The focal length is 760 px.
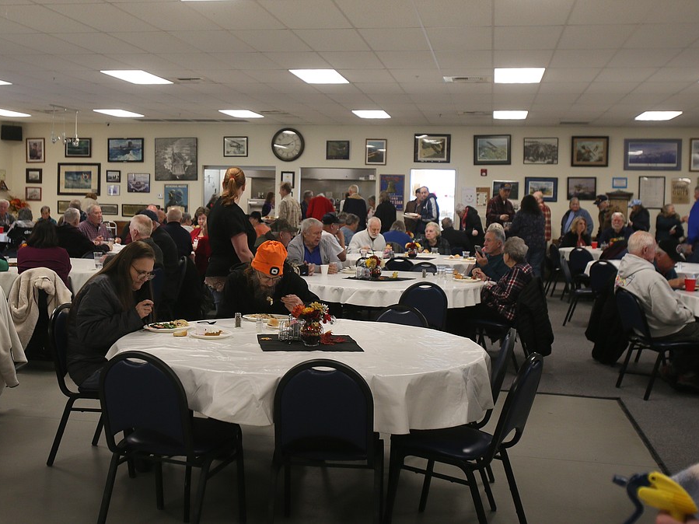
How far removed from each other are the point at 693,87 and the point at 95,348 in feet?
30.8

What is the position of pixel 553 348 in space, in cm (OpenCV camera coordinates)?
(227, 96, 852)

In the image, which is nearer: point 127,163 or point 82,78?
point 82,78

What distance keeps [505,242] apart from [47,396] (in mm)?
4239

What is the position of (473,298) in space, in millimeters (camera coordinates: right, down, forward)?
(1144, 341, 7041)

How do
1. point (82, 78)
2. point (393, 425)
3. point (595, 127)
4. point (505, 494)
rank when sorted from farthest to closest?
point (595, 127) → point (82, 78) → point (505, 494) → point (393, 425)

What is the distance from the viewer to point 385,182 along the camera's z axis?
16.7 m

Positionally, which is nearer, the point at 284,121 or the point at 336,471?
the point at 336,471

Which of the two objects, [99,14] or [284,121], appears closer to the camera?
[99,14]

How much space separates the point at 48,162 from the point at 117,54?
987cm

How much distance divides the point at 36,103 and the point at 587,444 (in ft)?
39.1

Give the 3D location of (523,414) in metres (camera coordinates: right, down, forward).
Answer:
(0.81, 0.72, 3.59)

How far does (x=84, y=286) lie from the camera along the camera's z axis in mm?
4171

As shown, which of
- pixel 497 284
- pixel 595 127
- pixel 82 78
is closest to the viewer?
pixel 497 284

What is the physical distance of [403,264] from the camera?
864 centimetres

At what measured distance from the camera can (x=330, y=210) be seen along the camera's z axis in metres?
13.4

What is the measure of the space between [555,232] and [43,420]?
13209 millimetres

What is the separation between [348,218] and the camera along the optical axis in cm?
1118

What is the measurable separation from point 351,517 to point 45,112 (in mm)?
13590

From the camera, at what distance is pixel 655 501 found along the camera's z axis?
1.44 meters

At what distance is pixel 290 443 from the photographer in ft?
10.8

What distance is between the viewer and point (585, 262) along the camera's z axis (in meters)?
11.4

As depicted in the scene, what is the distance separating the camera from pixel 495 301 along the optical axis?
6.84 metres
